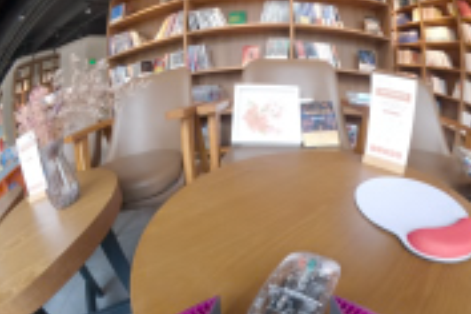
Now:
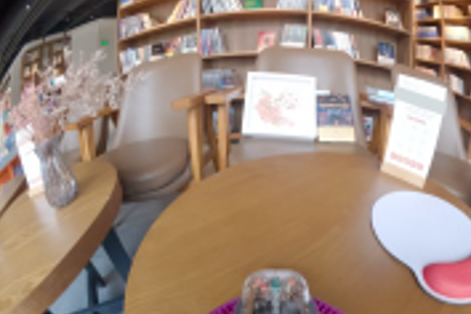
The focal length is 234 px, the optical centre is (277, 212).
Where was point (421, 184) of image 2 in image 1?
[402, 171]
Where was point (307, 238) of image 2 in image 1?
[297, 215]
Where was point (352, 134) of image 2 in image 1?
[336, 137]
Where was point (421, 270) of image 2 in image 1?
[406, 235]
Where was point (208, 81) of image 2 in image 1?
[196, 96]
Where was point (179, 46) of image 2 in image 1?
[167, 63]
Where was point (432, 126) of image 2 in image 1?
[406, 116]
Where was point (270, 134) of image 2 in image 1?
[258, 142]
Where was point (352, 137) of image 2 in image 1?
[336, 140]
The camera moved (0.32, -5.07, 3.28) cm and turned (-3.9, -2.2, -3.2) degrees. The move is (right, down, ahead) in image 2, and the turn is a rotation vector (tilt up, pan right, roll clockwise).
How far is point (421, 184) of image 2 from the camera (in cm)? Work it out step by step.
Match in image 1: (402, 171)
Lens distortion: too large to triangulate
Estimated depth: about 42.8 cm
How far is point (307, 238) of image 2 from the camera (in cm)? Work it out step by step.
Match in image 1: (297, 215)
Lens distortion: small
Corrected for the turn = (297, 215) rotated by (3.9, 2.2, 3.2) degrees = (306, 200)
Parallax in y = 200 - 238 = -38 px
Pixels from centre = 200 - 212 = -12 px
Depth = (focal length * move down - pixels from centre * move ahead) / parallax = (234 * (-5.07) - (-12) * 3.28) / (-38) = (-1186.38 - (-39.36)) / (-38) = -1147.02 / (-38) = 30.2 cm
